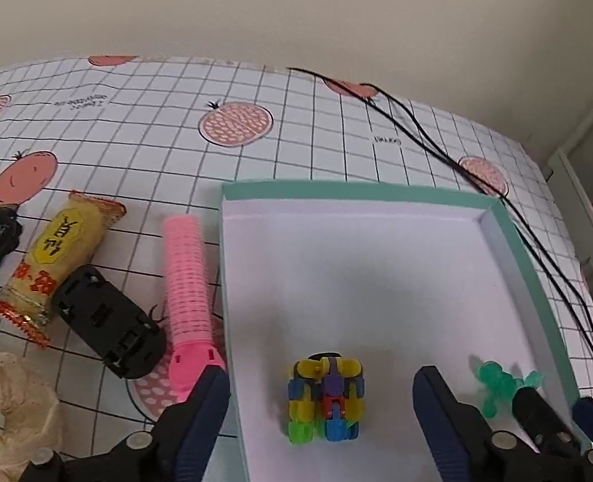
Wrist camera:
The multicoloured plastic block toy at pixel 327,400 and the surface at 97,386: distance? Use a full sentence. From the multicoloured plastic block toy at pixel 327,400 to the surface at 97,386 it is 12.6 centimeters.
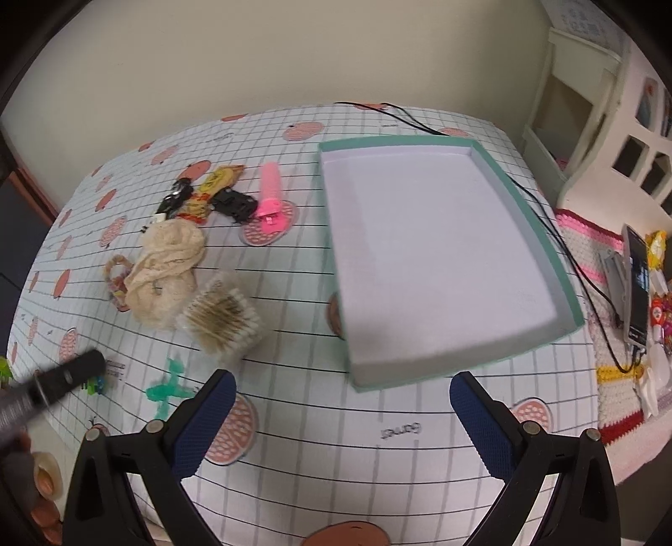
The tablecloth at pixel 378,441 and the surface at 348,171: distance? Use a full sentence. From the tablecloth at pixel 378,441 to the surface at 348,171 it is 29.4 centimeters.
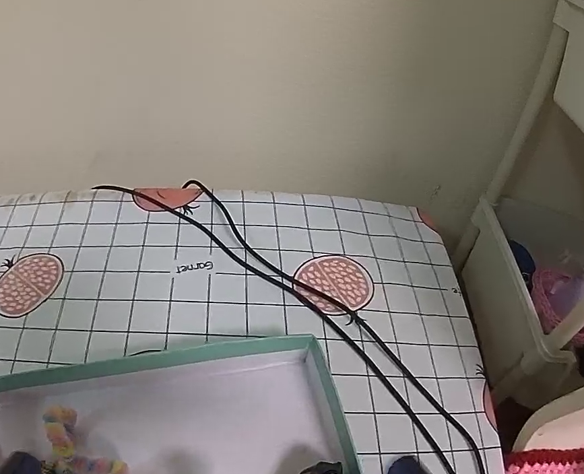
The surface at 163,41 and the teal-rimmed white box at pixel 328,392: distance? Use a full sentence. From the surface at 163,41 to the teal-rimmed white box at pixel 328,392 it is 32.6 centimeters.
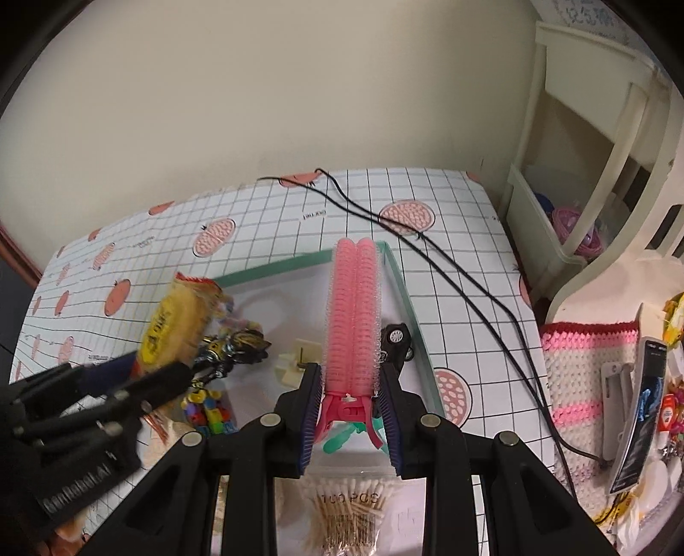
The tray at pixel 400,282 and the pink hair-roller clip at pixel 354,317: distance? Use a full sentence. From the tray at pixel 400,282 to the pink hair-roller clip at pixel 354,317 it is 11.4 centimeters.
